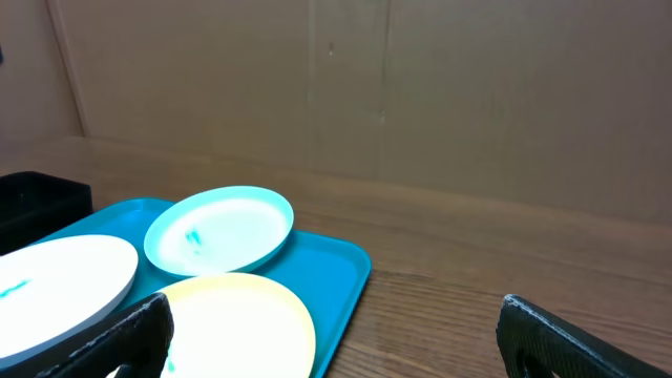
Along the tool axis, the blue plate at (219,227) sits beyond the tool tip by 33 centimetres.
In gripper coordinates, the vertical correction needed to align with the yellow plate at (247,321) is 18 centimetres down.
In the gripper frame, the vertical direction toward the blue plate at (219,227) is down.
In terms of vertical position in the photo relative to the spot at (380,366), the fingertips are further up.
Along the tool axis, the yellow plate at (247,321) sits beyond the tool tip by 17 centimetres.
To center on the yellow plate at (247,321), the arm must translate left.
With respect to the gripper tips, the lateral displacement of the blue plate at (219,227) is 16 centimetres left.
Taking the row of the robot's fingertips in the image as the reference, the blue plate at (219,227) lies above it.
